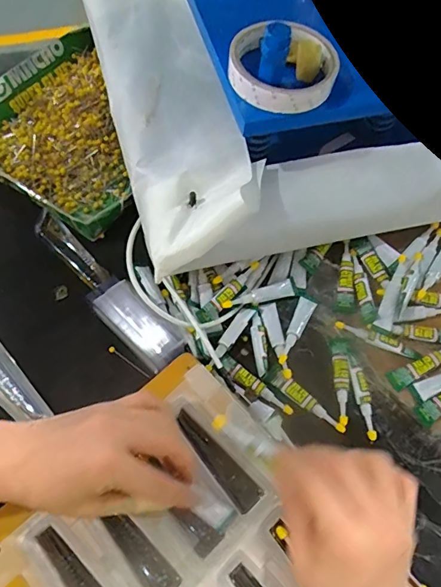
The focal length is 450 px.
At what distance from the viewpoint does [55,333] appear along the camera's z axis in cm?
43.6

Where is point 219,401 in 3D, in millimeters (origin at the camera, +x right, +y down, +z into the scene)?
(-1, 91, 379)

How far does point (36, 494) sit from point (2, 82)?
18.51 inches

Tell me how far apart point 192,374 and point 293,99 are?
24.1 cm

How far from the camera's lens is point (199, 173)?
0.413 m

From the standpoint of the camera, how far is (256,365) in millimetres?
425

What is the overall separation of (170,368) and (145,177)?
0.182m

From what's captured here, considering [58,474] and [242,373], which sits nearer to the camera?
[58,474]

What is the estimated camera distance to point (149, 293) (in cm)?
44.5

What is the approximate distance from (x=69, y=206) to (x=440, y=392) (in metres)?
0.421

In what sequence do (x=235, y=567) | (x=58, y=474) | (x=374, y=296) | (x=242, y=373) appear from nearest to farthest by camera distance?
(x=58, y=474), (x=235, y=567), (x=242, y=373), (x=374, y=296)

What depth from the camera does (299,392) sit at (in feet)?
1.364

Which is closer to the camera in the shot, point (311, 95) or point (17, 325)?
point (311, 95)

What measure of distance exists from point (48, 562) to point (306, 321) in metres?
0.294

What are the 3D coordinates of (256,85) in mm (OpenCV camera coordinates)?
(29, -166, 361)

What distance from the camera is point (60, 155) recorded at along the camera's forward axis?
51.1cm

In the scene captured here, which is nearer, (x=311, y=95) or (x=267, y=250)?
(x=311, y=95)

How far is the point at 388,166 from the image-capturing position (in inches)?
17.26

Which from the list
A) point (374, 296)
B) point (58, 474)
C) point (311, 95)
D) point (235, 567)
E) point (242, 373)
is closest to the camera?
point (58, 474)

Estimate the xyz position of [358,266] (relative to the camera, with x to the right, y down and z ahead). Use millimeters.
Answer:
(144, -28, 475)

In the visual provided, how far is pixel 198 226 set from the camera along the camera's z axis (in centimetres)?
39.1

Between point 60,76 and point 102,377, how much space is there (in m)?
0.396

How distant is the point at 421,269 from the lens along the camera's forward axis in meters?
0.478
